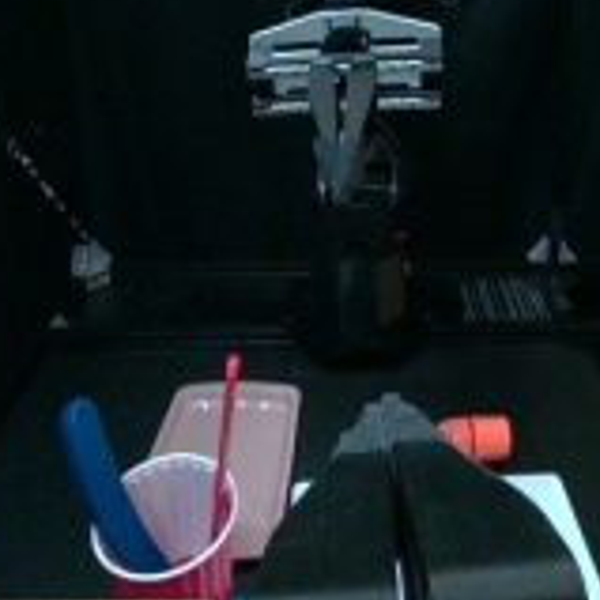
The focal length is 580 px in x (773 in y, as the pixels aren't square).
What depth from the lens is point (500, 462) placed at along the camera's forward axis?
555 millimetres

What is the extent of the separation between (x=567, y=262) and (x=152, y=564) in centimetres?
72.6

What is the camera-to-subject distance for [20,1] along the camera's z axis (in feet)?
2.690

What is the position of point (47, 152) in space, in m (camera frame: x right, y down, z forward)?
(-0.354, -0.155, 0.878)

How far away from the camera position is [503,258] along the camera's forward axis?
3.034 feet

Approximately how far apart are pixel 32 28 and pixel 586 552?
2.737 ft

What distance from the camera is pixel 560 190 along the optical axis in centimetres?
87.5

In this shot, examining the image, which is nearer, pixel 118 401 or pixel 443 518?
pixel 443 518

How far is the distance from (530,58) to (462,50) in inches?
4.04

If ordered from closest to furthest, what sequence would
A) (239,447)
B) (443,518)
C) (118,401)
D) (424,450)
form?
(443,518) → (424,450) → (239,447) → (118,401)

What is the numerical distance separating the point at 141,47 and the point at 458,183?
19.64 inches

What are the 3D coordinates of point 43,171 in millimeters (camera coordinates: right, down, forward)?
(-353, -133, 862)

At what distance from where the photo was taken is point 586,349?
0.697 metres

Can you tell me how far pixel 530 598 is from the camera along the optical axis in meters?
0.072

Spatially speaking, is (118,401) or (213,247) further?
(213,247)

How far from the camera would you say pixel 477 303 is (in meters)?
0.823

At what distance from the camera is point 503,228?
0.923 m

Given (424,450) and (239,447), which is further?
(239,447)

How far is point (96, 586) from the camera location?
49.9cm

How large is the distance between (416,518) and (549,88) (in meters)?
0.885

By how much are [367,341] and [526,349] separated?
0.202 m

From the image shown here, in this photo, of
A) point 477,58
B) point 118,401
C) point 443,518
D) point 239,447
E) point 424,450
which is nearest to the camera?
point 443,518

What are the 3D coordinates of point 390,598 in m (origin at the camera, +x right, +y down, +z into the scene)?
(0.013, 0.031, 0.078)
